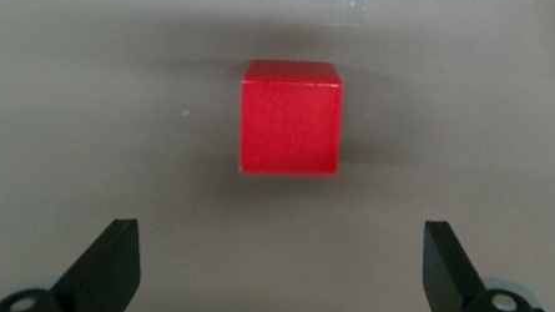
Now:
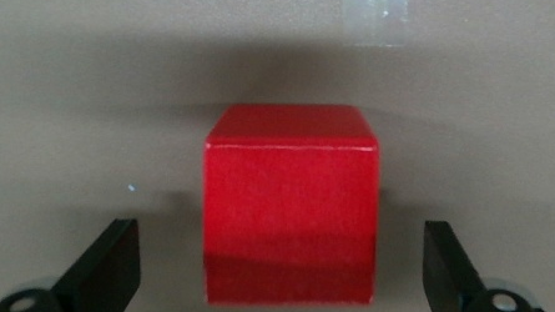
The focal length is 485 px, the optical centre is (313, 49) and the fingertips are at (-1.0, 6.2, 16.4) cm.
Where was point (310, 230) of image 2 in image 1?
[301, 131]
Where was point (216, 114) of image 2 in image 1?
[243, 65]
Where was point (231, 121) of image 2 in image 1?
[256, 67]
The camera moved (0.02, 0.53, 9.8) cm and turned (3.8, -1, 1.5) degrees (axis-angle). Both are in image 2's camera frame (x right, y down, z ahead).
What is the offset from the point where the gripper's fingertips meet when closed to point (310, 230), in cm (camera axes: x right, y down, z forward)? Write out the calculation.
In image 1: (301, 131)
Lens distortion: small
With the camera's turn undone = (301, 131) rotated by (-3.8, 1, -1.5) degrees = (312, 165)
Disparity in y = 165 − 230 = -65 px
Pixels from centre = 165 − 49 = 116 px
Depth = (focal length × move down − pixels from centre × move ahead) ÷ disparity = (485 × 0.53 − 116 × 9.8) ÷ (-65) = (257.05 − 1136.8) ÷ (-65) = -879.75 ÷ (-65) = 13.5 cm
Right of the camera = (x − centre x) × depth ÷ focal length = (310 − 313) × 13.5 ÷ 485 = -0.1 cm
Down from the camera = (y − centre y) × depth ÷ focal length = (230 − 49) × 13.5 ÷ 485 = 5.0 cm
Offset = (right, down, depth) − fingertips = (-0.1, 5.0, 13.5) − (-1.0, 6.2, 16.4) = (0.9, -1.2, -2.9) cm
If I closed now, would that point be between the fingertips? maybe
